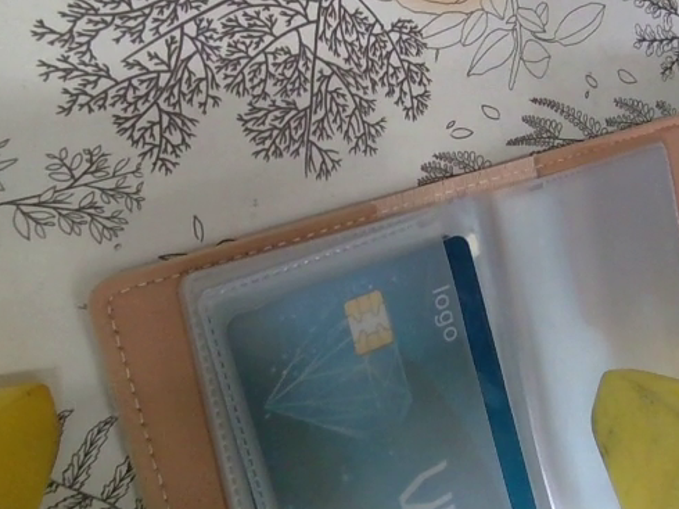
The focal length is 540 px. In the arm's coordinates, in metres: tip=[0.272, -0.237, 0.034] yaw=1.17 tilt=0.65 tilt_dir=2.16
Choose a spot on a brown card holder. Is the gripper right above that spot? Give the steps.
Brown card holder: pixel (150, 372)
Spot straight below the gripper: (298, 386)
Offset right in the picture ≈ -0.028 m
Offset up in the picture ≈ 0.004 m
Picture right, in the arm's axes = (cos(yaw), sin(yaw)) = (cos(1.17), sin(1.17)) = (0.390, 0.921)
Picture up, in the arm's axes = (-sin(yaw), cos(yaw)) = (-0.921, 0.390)
Move = offset right × picture right + offset up × picture up = -0.028 × (0.390, 0.921) + 0.004 × (-0.921, 0.390) = (-0.015, -0.024) m
Goal = tip + move = (0.272, -0.237) + (-0.015, -0.024) = (0.257, -0.261) m
Distance to move = √((-0.015)² + (-0.024)²) = 0.028 m
Lined up (within 0.02 m)? 0.028 ≥ 0.02, so no
